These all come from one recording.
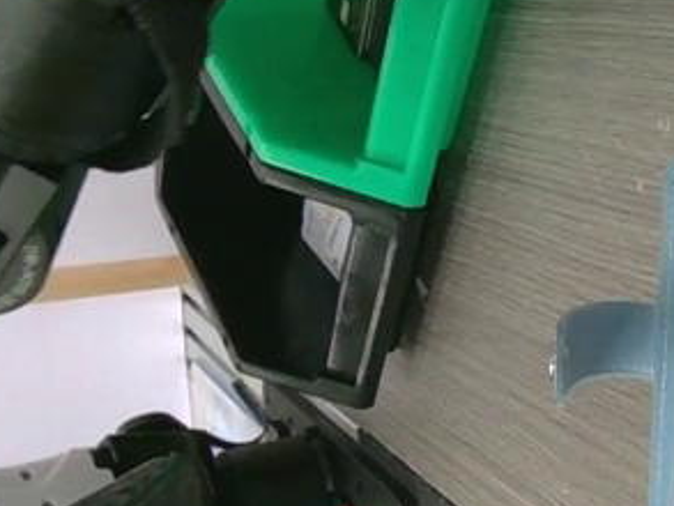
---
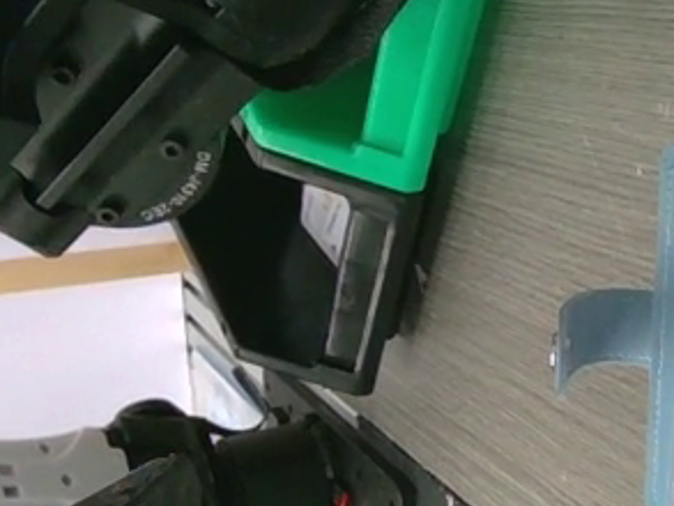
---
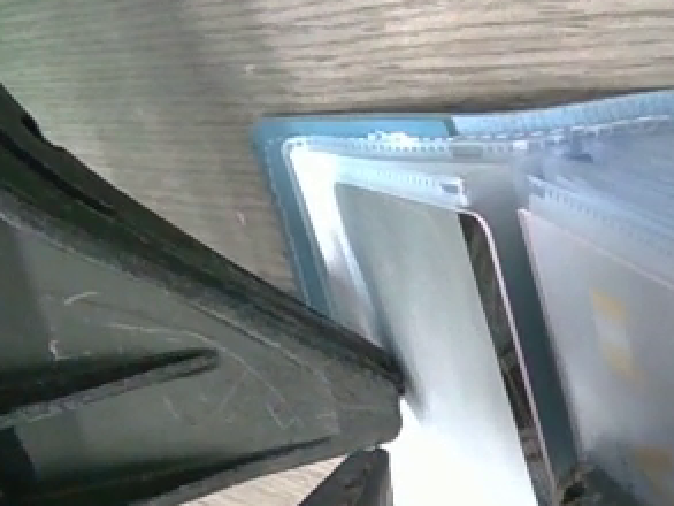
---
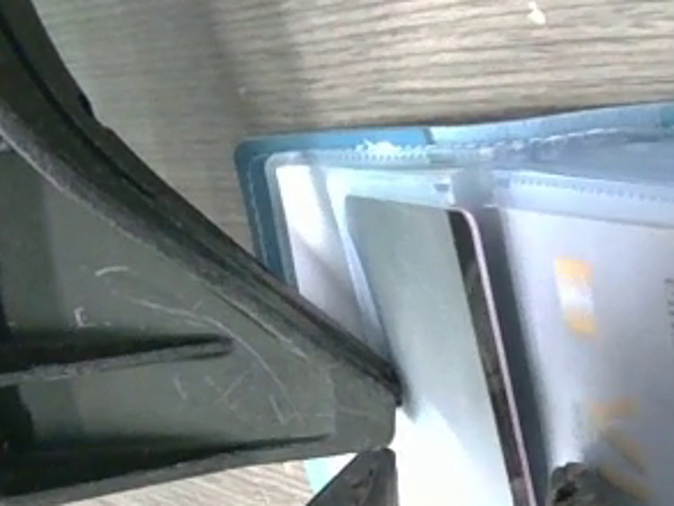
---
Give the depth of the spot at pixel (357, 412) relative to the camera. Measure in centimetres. Looks like 17.8 cm.
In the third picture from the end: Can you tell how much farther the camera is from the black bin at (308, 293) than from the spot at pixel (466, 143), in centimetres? About 10.4 cm.
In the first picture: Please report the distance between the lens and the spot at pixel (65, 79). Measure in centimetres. It's about 19.8 cm away.
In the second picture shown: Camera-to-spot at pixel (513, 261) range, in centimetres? Somewhere near 39.4 cm.
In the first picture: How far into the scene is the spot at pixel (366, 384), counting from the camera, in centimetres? Depth: 47.0 cm.
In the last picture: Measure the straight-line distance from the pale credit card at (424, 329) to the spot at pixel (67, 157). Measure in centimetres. Somewhere around 6.3 cm.
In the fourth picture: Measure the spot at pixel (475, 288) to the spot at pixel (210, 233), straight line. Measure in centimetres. Roughly 5.7 cm in a straight line.
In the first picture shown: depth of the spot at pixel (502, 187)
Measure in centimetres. The camera is 39.8 cm from the spot at pixel (502, 187).
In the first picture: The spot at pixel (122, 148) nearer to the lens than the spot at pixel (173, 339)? Yep.
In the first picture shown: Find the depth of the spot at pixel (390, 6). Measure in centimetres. The spot at pixel (390, 6) sits about 44.9 cm away.
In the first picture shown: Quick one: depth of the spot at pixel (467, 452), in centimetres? I'd say 44.7 cm.
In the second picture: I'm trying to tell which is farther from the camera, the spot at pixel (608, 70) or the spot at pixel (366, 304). That would be the spot at pixel (366, 304).
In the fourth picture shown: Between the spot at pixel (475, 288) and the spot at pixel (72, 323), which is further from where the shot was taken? The spot at pixel (72, 323) sits farther back.
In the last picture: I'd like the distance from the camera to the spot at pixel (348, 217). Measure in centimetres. The depth is 18.3 cm.
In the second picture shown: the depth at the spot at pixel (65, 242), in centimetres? That's 25.4 cm.
